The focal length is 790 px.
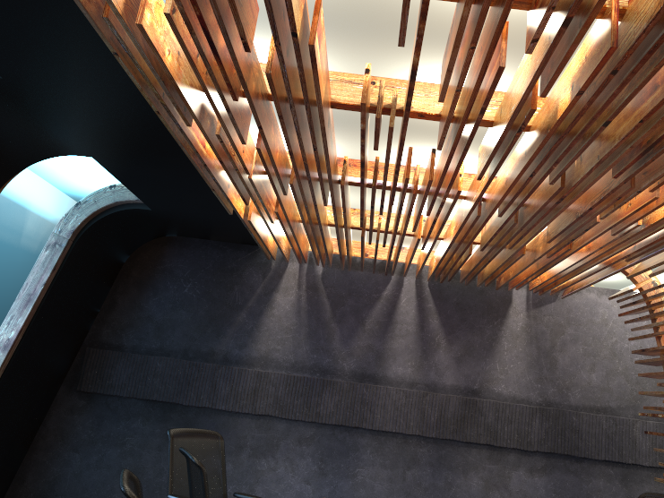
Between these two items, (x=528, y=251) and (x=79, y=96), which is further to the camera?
(x=528, y=251)

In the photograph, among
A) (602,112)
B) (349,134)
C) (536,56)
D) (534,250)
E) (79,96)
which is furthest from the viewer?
(534,250)

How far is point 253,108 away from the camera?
3897 millimetres

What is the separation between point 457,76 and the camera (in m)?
3.28

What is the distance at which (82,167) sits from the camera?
8.57 m

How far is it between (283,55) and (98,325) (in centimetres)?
644

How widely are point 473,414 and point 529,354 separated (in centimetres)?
89

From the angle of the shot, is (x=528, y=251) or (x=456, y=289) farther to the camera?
(x=456, y=289)

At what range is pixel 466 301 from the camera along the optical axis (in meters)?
8.90

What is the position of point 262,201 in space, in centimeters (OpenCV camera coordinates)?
(-53, -36, 602)

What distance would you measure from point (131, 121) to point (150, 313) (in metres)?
4.49

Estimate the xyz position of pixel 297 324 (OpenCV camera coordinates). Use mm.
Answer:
(-379, 815, 8924)

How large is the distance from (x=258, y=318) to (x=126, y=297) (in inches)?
58.6

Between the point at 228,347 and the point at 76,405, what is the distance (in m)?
1.68

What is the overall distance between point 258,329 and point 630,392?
4091 millimetres

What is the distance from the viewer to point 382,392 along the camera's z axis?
8.74 m

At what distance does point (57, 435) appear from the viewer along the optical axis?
28.9 ft

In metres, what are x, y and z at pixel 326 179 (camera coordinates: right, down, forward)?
(-0.04, -0.48, 5.47)

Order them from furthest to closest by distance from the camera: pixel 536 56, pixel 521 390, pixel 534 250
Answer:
pixel 521 390 > pixel 534 250 > pixel 536 56

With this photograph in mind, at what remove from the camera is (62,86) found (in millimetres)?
4353

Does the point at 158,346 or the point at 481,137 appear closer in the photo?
the point at 481,137

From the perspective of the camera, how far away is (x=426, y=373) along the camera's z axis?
28.8ft

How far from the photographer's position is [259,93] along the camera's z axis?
3944mm
